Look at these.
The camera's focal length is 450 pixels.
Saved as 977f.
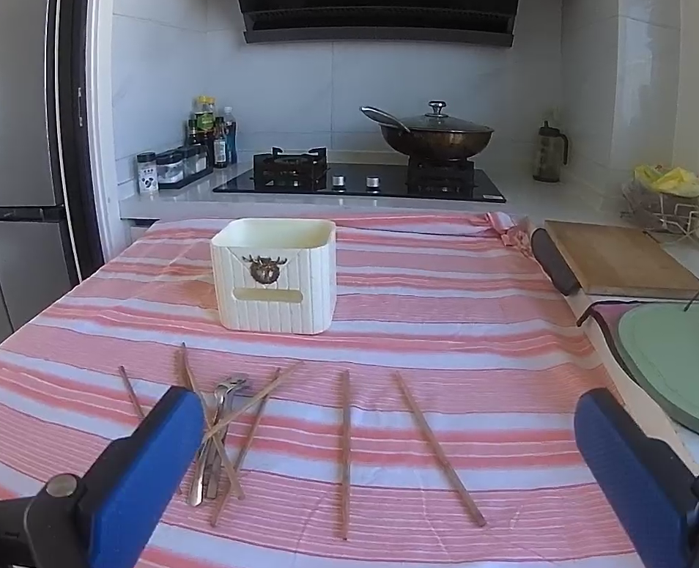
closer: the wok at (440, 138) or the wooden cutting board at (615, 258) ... the wooden cutting board
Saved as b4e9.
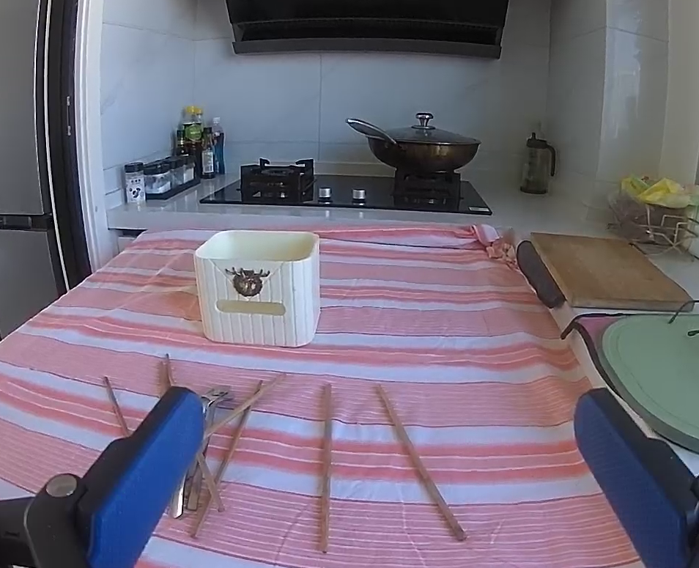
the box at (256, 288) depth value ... 0.58 m
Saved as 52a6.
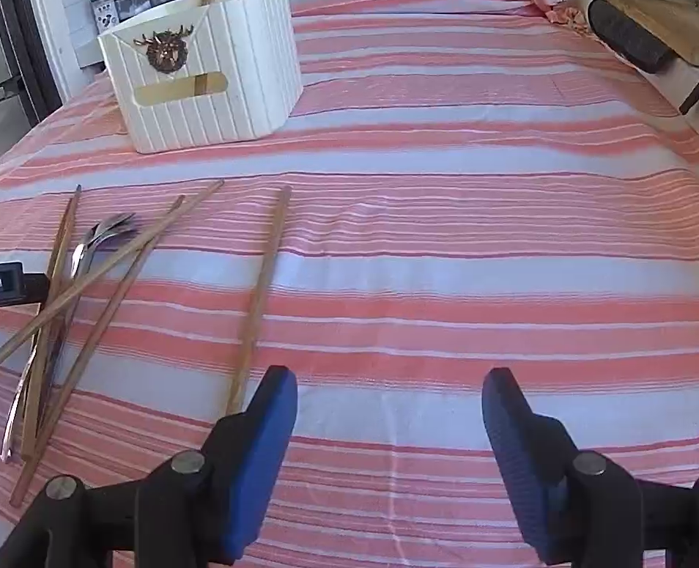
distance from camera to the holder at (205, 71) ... 0.33 m
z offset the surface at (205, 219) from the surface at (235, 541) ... 0.22 m
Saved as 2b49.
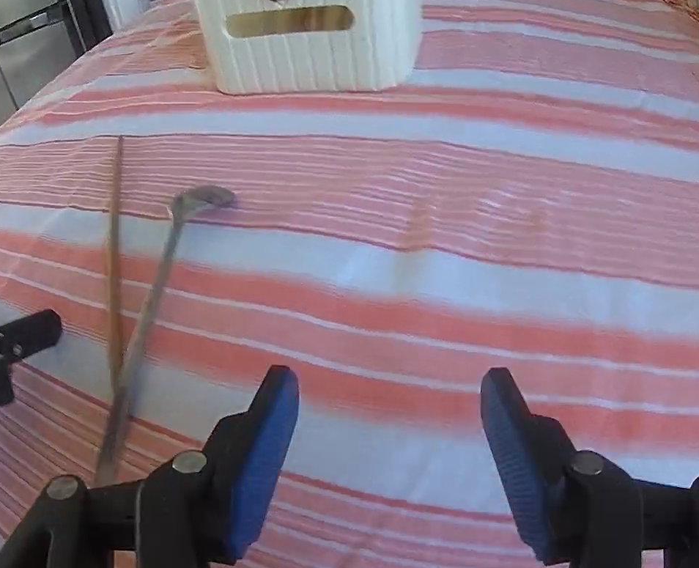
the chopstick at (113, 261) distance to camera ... 0.23 m
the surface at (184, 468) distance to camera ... 0.08 m
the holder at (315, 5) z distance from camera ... 0.26 m
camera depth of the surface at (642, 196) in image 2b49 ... 0.21 m
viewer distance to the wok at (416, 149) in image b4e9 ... 1.11 m
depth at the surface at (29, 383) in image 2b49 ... 0.18 m
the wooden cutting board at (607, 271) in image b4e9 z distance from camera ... 0.66 m
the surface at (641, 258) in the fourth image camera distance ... 0.18 m
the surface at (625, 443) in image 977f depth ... 0.08 m
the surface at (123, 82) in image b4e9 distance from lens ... 1.07 m
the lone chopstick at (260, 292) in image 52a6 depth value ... 0.24 m
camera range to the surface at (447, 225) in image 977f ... 0.97 m
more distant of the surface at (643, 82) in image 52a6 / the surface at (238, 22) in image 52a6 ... the surface at (643, 82) in image 52a6
